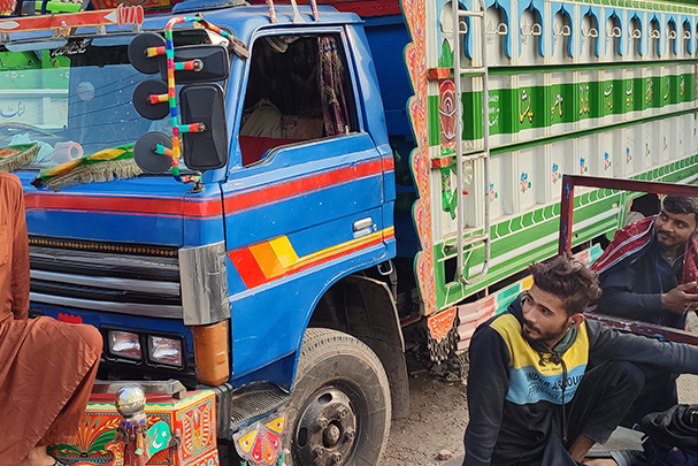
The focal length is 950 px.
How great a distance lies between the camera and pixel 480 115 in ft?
18.1

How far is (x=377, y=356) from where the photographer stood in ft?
16.0

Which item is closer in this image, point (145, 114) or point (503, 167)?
point (145, 114)

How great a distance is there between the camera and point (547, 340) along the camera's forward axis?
349 cm

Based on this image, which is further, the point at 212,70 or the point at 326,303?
the point at 326,303

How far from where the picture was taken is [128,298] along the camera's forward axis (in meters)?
3.61

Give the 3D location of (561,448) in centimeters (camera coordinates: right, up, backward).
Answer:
(77, -78, -354)

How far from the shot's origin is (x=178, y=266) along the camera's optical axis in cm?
348

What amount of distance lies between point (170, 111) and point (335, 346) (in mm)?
1316

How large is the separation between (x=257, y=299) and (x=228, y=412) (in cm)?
45

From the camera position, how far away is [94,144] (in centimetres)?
393

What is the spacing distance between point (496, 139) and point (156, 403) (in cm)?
312

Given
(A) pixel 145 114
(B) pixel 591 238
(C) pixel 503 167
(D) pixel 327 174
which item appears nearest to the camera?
(A) pixel 145 114

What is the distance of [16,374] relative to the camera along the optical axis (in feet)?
10.8

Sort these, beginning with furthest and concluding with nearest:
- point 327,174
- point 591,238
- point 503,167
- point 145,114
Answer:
1. point 591,238
2. point 503,167
3. point 327,174
4. point 145,114

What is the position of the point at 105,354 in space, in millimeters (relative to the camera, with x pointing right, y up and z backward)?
(-984, -493, -3743)

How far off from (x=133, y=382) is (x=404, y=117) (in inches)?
82.6

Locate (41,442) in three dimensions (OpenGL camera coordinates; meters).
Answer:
(-1.10, -0.75, -3.30)

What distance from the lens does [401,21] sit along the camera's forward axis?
4864mm

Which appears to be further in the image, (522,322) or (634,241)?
(634,241)

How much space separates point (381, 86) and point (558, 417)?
2.12m

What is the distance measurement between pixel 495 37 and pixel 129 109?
264cm

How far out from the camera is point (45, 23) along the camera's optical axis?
13.2 feet
